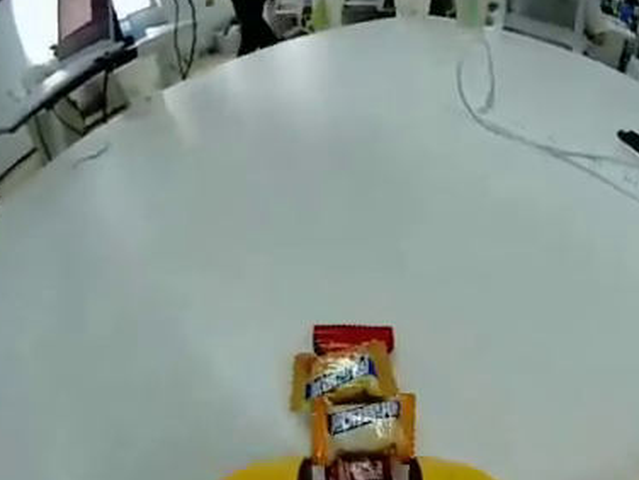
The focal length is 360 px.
> Out of the spot at (x=264, y=198) and the white table located at (x=237, y=262), which one is the farther away?
the spot at (x=264, y=198)
> Out of the spot at (x=566, y=336) and the spot at (x=485, y=457), which one is the farther away?
the spot at (x=566, y=336)
> Out of the spot at (x=593, y=366) and the spot at (x=162, y=268), which one is the farther away?
the spot at (x=162, y=268)
> Out of the spot at (x=247, y=438) and the spot at (x=315, y=254), which one is the farther away?
the spot at (x=315, y=254)
> Based on this photo, what's the distance between the white table located at (x=237, y=262) and the spot at (x=315, y=254)?
4.9 cm
> How far off is the spot at (x=566, y=336) from the spot at (x=485, y=457)?
8.0 cm
